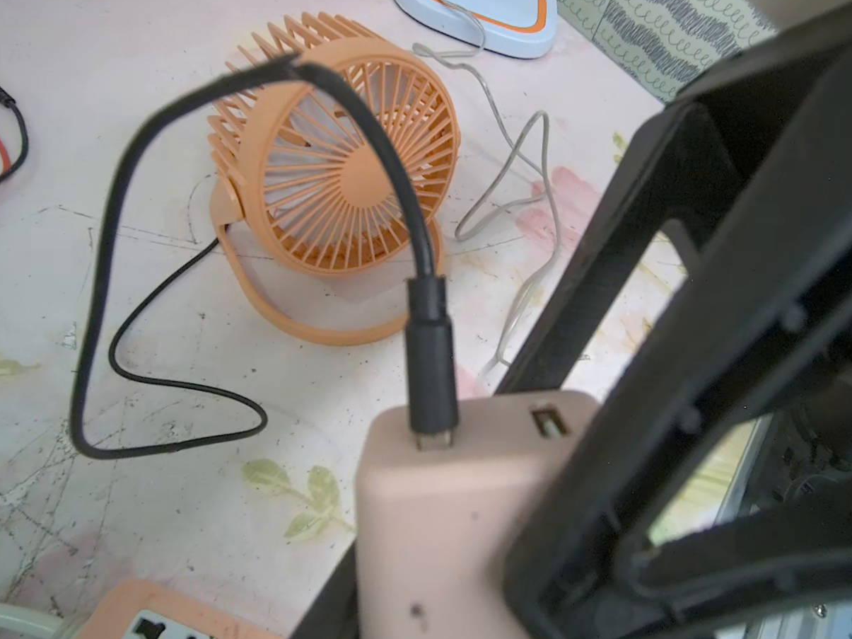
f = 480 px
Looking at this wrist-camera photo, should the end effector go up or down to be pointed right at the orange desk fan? up
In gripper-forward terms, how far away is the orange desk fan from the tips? about 17.7 centimetres
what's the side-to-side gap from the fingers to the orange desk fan 9.8 centimetres to the left
